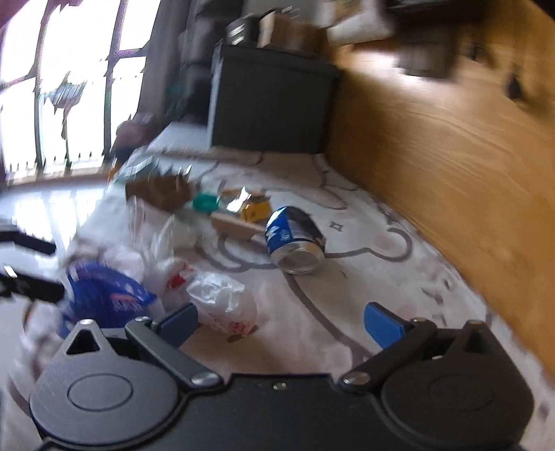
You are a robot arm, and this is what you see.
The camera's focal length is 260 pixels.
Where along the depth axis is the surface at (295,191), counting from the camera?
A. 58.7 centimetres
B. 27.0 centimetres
A. 58.7 centimetres
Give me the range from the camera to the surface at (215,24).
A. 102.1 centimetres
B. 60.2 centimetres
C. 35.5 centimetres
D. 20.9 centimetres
A. 102.1 centimetres
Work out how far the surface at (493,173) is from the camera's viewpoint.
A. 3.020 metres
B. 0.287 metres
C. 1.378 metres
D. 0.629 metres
B. 0.287 metres
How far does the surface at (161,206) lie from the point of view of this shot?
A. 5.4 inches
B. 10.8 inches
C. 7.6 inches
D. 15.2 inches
D. 15.2 inches
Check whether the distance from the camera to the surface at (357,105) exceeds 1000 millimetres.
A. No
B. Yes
A. No
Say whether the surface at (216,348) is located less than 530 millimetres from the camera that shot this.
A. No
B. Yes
B. Yes
